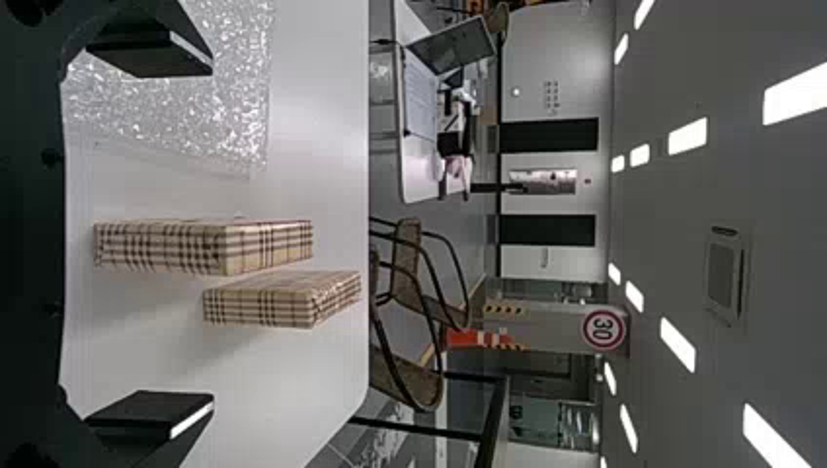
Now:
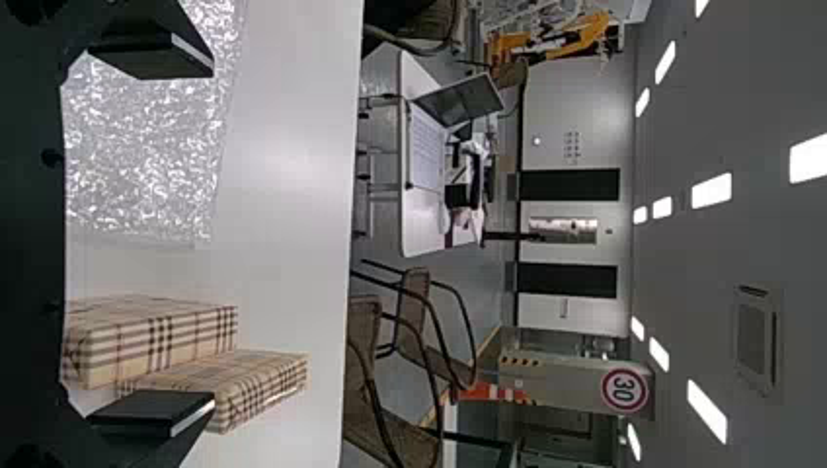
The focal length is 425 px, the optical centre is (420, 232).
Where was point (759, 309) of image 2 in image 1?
[729, 247]
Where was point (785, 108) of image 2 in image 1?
[761, 50]
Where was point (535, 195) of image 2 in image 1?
[515, 147]
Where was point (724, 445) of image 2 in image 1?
[693, 374]
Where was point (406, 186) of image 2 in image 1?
[404, 133]
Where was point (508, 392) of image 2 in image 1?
[494, 337]
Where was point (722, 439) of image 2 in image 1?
[691, 369]
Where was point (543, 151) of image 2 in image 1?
[522, 102]
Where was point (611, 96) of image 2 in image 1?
[590, 43]
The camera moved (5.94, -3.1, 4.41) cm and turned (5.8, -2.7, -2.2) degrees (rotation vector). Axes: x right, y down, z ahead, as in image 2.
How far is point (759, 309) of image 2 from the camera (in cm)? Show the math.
Same point in image 1: (729, 247)
Lens distortion: small
Corrected for the turn = (729, 247) rotated by (-5.8, 2.7, 2.2) degrees = (763, 305)
Disparity in x = 763 - 759 = 4 px, too small to triangulate
Depth by eye: about 343.8 cm
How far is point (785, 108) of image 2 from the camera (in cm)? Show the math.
Same point in image 1: (761, 50)
Lens distortion: small
Corrected for the turn = (761, 50) rotated by (-5.8, 2.7, 2.2) degrees = (788, 106)
Disparity in x = 788 - 785 = 3 px, too small to triangulate
Depth by eye: about 323.7 cm
